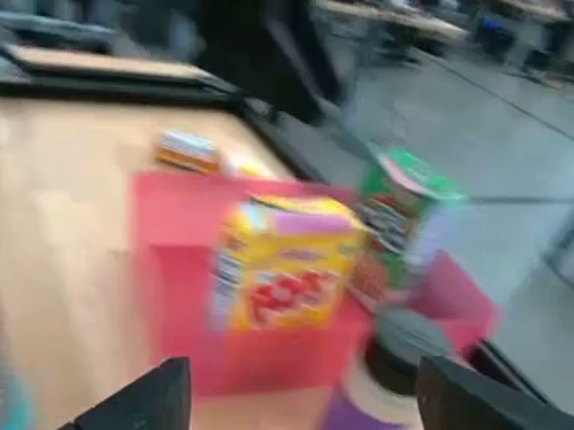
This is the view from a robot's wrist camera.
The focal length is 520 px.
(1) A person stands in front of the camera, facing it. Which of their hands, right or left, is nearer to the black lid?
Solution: left
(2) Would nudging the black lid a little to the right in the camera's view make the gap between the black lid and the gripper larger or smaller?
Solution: larger
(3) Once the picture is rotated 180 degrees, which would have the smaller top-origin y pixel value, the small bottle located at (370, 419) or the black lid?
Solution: the small bottle
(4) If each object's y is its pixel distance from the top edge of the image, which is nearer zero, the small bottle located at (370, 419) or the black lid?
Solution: the black lid
